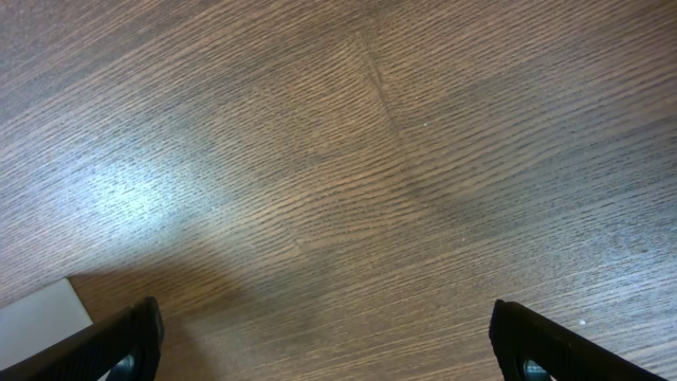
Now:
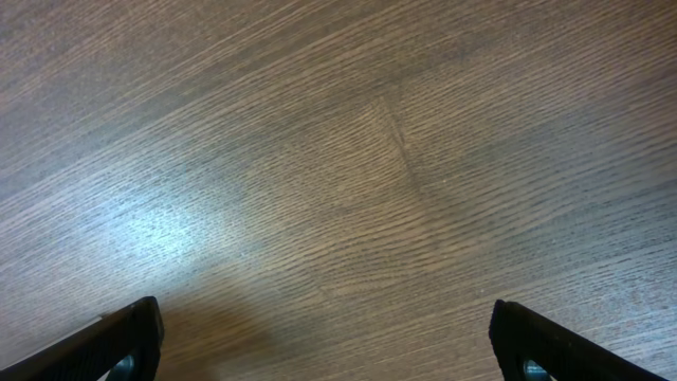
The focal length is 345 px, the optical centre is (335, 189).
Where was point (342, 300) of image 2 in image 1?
[319, 252]
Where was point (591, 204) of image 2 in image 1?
[578, 147]
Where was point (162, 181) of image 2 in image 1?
[121, 131]
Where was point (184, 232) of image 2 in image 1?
[149, 186]
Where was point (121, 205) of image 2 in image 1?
[78, 159]
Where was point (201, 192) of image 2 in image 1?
[165, 142]
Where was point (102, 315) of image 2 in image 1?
[68, 277]
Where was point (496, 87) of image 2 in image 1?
[482, 19]
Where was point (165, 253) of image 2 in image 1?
[130, 209]
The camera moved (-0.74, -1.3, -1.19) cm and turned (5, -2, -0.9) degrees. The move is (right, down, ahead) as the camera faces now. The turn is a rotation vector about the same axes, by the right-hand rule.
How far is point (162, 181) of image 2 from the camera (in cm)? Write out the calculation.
Same point in image 1: (121, 131)
Lens distortion: small
Corrected for the turn = (121, 131) rotated by (-5, 2, 0.9) degrees = (140, 159)
Disparity in x = 140 - 162 = -22 px
Pixels from centre = 140 - 335 = -195 px
Depth = (focal length * move right - pixels from centre * move ahead) / disparity = (345 * (-0.74) - (-195) * (-1.19)) / (-22) = (-255.3 - 232.05) / (-22) = -487.35 / (-22) = 22.2 cm
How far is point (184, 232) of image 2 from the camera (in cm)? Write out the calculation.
Same point in image 1: (149, 186)
Lens distortion: small
Corrected for the turn = (149, 186) rotated by (-5, 2, 0.9) degrees = (164, 213)
Disparity in x = 164 - 184 = -20 px
Pixels from centre = 164 - 335 = -171 px
Depth = (focal length * move right - pixels from centre * move ahead) / disparity = (345 * (-0.74) - (-171) * (-1.19)) / (-20) = (-255.3 - 203.49) / (-20) = -458.79 / (-20) = 22.9 cm
